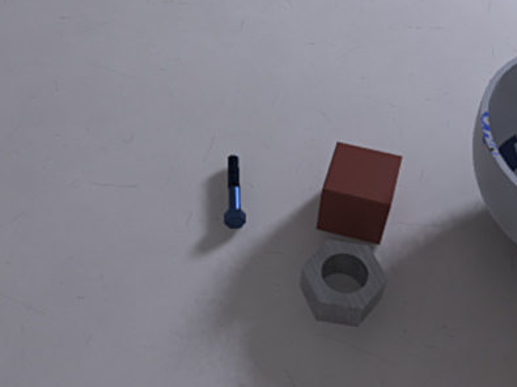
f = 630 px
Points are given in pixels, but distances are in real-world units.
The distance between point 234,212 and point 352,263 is 6.1 cm.
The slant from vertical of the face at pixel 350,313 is 1 deg.
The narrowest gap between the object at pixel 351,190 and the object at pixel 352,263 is 1.3 cm.
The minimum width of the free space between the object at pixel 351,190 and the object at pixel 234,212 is 3.3 cm.
